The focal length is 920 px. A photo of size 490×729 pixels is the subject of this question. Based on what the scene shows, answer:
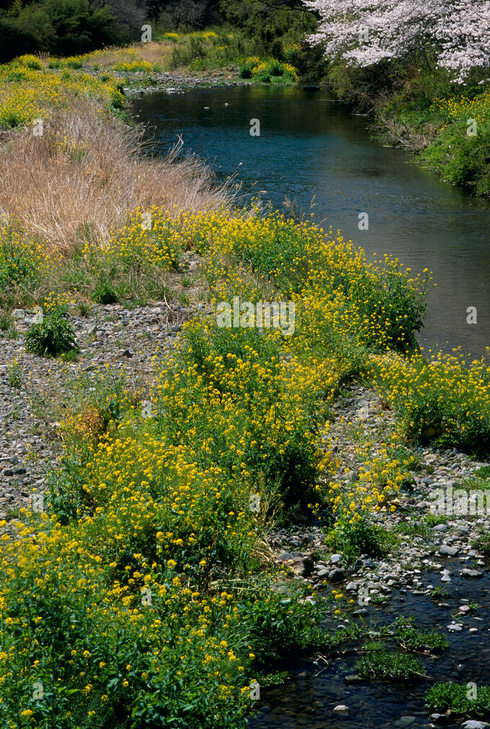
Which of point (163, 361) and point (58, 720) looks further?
point (163, 361)

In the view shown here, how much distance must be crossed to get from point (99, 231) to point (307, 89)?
114 feet

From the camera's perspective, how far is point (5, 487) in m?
9.23

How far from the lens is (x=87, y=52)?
2253 inches

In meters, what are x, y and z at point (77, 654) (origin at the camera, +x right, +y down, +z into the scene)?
(-1.11, 1.93, 6.15)

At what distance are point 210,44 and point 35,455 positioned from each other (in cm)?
5537

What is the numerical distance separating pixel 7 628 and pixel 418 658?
3274 mm

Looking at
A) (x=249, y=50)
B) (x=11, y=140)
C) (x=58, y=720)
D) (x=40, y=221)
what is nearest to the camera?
(x=58, y=720)

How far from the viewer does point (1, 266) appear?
14.5 metres

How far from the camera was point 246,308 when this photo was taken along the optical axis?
13622 millimetres

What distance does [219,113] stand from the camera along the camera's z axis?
127 ft

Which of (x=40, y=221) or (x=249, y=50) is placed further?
(x=249, y=50)

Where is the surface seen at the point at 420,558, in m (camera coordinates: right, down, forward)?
(1.69, 1.87, 8.86)

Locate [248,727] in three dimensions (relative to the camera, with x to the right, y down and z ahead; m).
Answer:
(0.03, 2.63, 6.69)

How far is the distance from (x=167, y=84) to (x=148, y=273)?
124ft

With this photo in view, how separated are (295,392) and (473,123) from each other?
58.3ft

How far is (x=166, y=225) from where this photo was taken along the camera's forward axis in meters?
16.7

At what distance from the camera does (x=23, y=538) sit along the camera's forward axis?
24.1ft

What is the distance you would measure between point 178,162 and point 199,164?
0.89m

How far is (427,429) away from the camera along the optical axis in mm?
11176

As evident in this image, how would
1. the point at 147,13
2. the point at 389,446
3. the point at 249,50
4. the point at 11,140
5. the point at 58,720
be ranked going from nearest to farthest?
1. the point at 58,720
2. the point at 389,446
3. the point at 11,140
4. the point at 249,50
5. the point at 147,13

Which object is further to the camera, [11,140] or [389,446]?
[11,140]

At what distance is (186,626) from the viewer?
7196 millimetres
